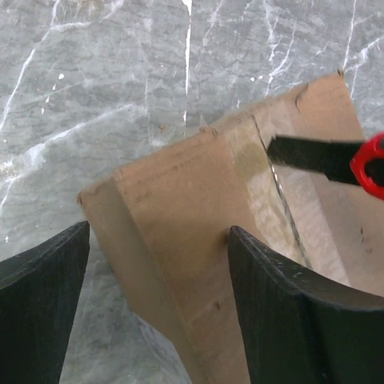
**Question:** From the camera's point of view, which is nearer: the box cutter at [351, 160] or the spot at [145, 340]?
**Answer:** box cutter at [351, 160]

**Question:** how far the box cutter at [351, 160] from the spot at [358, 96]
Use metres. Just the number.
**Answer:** 0.290

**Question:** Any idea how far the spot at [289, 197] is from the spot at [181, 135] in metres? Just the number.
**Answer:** 0.119

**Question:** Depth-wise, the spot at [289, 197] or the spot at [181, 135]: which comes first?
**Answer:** spot at [289, 197]

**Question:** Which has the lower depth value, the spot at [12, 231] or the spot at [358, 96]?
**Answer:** spot at [12, 231]

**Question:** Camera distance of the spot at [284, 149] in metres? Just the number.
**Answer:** 0.162

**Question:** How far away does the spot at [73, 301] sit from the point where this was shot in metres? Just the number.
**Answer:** 0.123

